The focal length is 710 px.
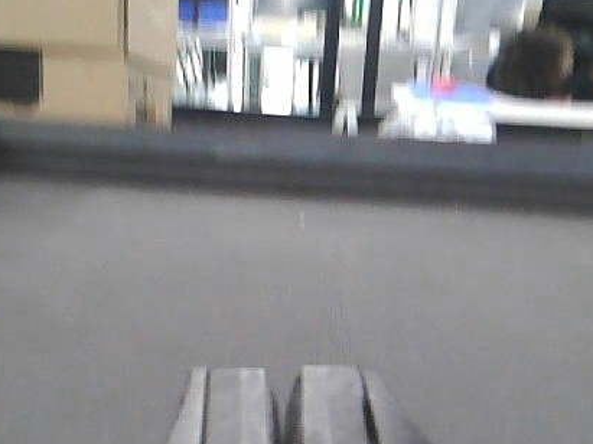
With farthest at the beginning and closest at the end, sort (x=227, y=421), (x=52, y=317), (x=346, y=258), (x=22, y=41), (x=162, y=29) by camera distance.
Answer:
(x=162, y=29) → (x=22, y=41) → (x=346, y=258) → (x=52, y=317) → (x=227, y=421)

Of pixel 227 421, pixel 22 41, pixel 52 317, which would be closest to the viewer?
pixel 227 421

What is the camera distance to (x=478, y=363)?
502 mm

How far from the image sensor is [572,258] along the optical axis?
72.1cm

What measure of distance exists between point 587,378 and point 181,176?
56.4 centimetres

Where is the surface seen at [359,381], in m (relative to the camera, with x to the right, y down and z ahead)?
(0.009, 0.024, 0.107)

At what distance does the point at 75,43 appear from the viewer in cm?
89.0

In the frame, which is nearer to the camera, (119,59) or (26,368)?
(26,368)

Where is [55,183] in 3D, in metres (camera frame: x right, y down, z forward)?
(-0.303, -0.048, 0.893)

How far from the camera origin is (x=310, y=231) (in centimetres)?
76.4

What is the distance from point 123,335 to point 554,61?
6.211ft

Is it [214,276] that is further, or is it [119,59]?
[119,59]

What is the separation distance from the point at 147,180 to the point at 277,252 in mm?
293

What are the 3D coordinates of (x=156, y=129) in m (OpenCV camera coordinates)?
(-0.176, -0.117, 0.890)

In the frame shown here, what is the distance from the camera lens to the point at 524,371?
0.494 m

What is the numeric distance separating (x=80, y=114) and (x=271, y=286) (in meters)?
0.439

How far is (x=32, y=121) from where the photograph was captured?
89.1 cm

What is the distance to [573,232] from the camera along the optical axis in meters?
0.802

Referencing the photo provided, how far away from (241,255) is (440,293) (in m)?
0.190

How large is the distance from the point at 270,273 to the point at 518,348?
22.3cm

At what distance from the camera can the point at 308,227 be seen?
77.4cm

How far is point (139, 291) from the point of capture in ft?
1.929
